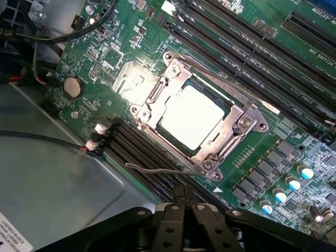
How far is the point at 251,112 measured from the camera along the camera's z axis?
0.511 feet

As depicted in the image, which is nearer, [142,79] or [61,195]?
[61,195]

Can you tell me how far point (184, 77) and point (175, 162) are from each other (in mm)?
74

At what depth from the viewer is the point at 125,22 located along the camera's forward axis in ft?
0.581

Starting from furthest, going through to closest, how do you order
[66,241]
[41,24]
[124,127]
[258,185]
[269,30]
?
[41,24]
[124,127]
[258,185]
[269,30]
[66,241]

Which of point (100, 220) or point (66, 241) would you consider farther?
point (100, 220)

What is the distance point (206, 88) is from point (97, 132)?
104 millimetres

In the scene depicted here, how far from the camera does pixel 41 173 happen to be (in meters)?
0.157

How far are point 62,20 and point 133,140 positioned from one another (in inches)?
5.73

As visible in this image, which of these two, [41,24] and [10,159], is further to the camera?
[41,24]

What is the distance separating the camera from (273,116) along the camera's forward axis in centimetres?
15.4

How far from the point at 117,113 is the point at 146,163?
2.12 inches

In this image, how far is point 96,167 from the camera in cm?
19.8

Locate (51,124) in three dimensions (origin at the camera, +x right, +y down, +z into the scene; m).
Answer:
(-0.118, -0.004, 0.208)

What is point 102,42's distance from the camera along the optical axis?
0.187 meters

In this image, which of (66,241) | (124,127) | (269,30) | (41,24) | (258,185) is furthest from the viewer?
(41,24)

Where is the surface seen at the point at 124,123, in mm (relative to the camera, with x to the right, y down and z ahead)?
(-40, -4, 192)

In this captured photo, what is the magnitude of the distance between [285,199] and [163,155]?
0.102 meters

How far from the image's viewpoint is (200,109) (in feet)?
0.534

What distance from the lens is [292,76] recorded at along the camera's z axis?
14.2 centimetres

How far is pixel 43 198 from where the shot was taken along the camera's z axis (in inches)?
5.56

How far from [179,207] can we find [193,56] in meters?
0.113

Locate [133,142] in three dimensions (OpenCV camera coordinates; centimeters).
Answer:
(-3.2, 1.4, 19.4)
